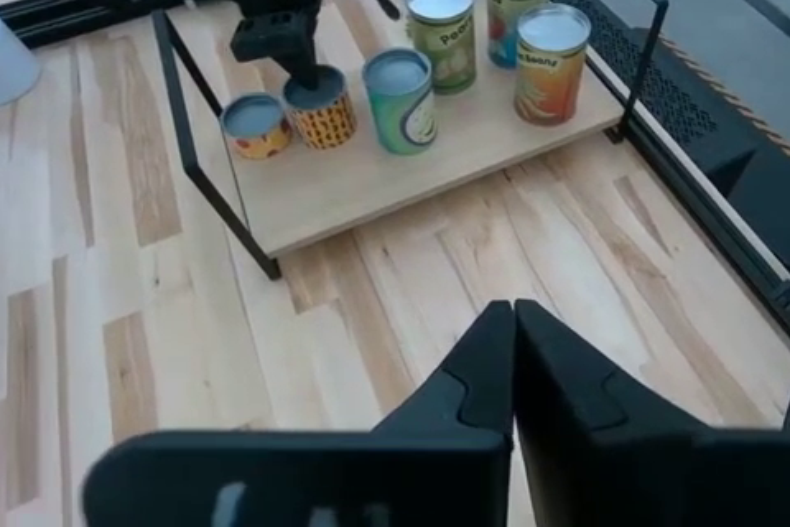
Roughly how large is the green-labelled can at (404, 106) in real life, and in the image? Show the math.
Real size ≈ 10.1 cm
Edges: (391, 49), (415, 152)
Size in pixels = √((415 − 391)² + (152 − 49)²) = 106 px
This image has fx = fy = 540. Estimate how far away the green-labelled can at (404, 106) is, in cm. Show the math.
Distance = focal length × real size / size in pixels = 540 × 10.1 / 106 = 51.5 cm
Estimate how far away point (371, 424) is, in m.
0.458
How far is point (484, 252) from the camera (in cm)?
54.0
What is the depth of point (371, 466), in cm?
3.4
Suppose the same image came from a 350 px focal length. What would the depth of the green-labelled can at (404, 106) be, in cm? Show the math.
Distance = focal length × real size / size in pixels = 350 × 10.1 / 106 = 33.3 cm
